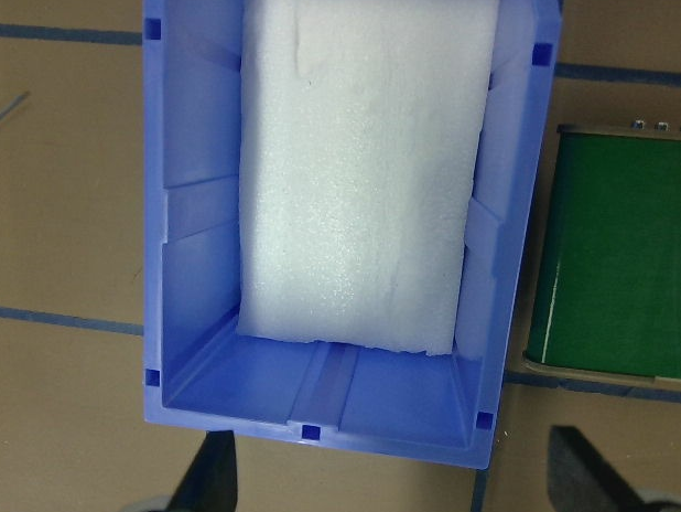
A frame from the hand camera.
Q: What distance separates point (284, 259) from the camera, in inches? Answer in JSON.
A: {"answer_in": 15.1}
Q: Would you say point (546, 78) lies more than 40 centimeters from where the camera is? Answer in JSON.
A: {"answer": false}
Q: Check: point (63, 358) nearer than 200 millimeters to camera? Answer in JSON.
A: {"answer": false}
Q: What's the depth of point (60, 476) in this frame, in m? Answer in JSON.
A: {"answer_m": 0.490}
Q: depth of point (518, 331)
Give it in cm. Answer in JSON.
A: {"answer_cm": 40.2}
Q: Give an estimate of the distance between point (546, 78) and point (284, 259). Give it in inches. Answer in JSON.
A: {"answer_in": 8.6}
